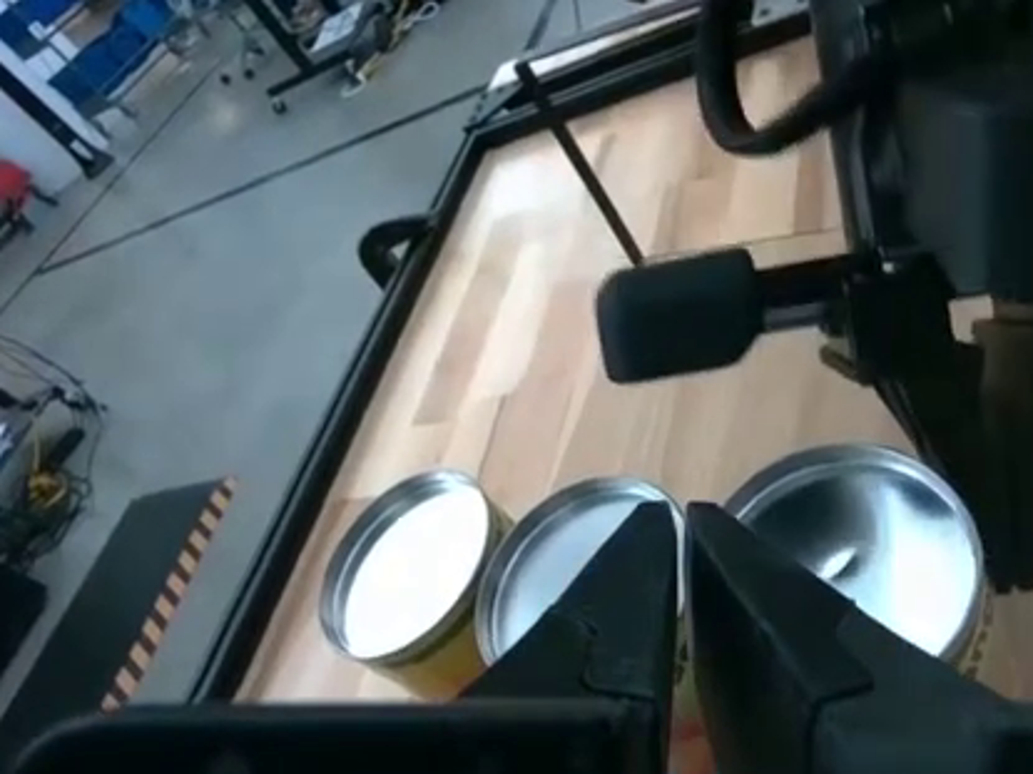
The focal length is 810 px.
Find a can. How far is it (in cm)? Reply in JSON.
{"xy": [406, 566], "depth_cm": 26.8}
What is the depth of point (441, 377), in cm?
57.7
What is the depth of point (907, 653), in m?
0.065
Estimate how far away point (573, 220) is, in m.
0.624
